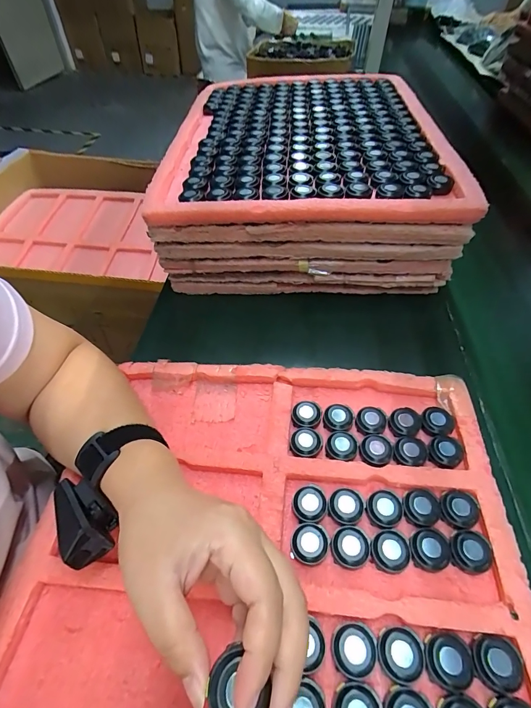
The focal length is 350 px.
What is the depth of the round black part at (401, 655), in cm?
23.5
